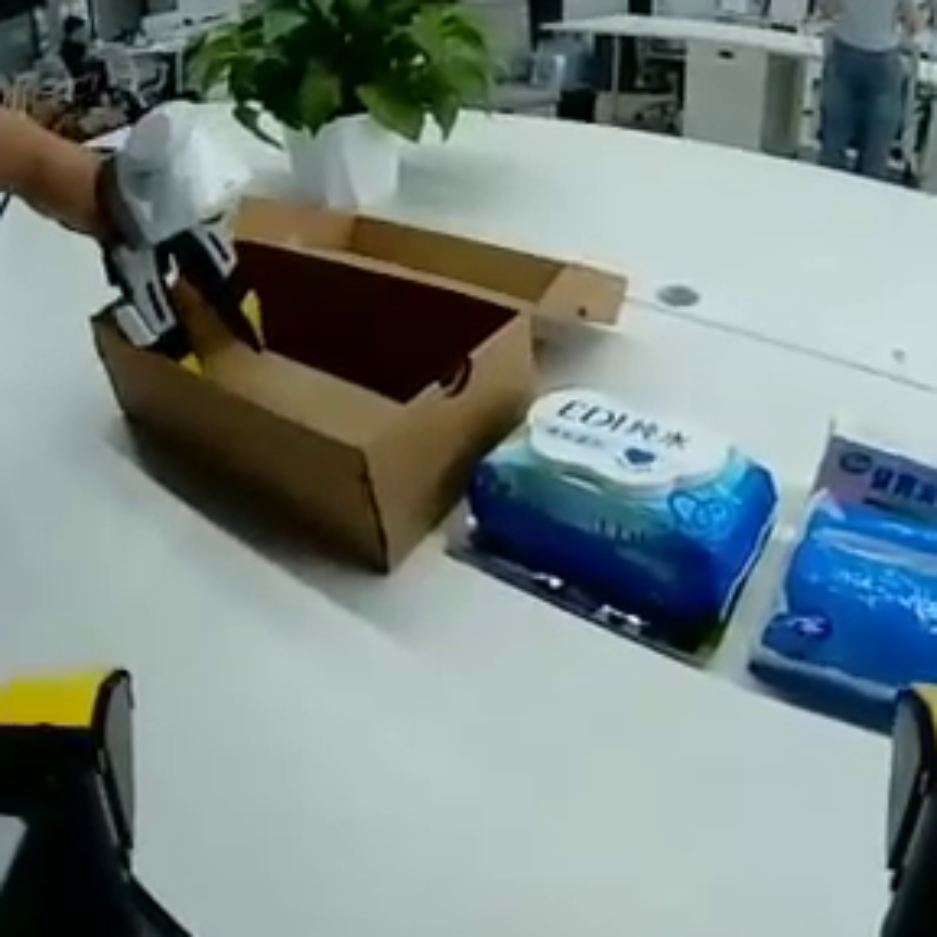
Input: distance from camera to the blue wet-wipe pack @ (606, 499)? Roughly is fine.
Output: 32 centimetres
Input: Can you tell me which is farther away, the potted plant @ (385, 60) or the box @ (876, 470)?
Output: the potted plant
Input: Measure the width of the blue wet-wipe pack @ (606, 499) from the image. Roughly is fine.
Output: 14 centimetres
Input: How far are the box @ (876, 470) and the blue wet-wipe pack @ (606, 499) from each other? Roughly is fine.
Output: 16 centimetres
